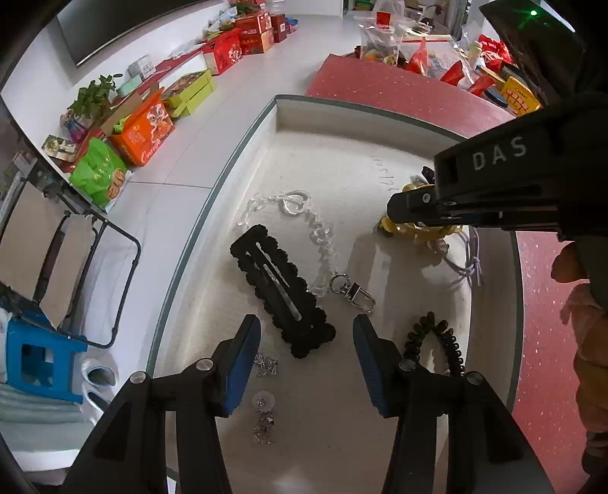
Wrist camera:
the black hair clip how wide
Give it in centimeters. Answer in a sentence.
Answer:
I'd say 2.6cm.
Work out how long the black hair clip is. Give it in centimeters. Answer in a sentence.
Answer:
It measures roughly 8.0cm.
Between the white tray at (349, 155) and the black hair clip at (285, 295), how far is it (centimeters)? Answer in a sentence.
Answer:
I get 12.8cm.
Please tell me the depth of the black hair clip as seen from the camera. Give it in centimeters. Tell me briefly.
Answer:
Close to 13.2cm.
